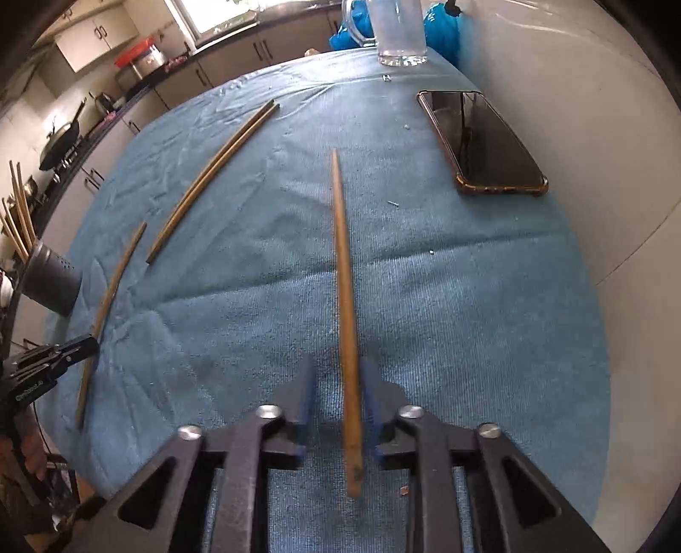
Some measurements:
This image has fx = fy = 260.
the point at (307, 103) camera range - 250 mm
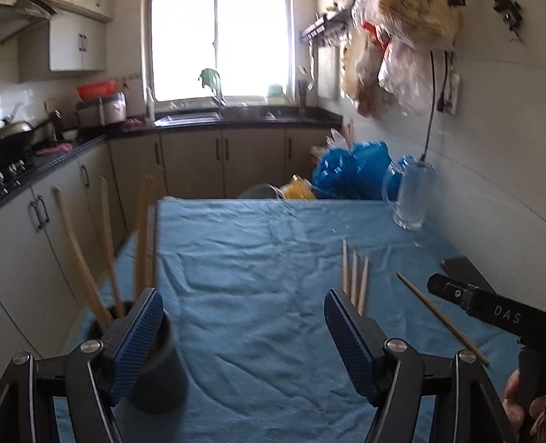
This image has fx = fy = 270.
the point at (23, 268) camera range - 646 mm
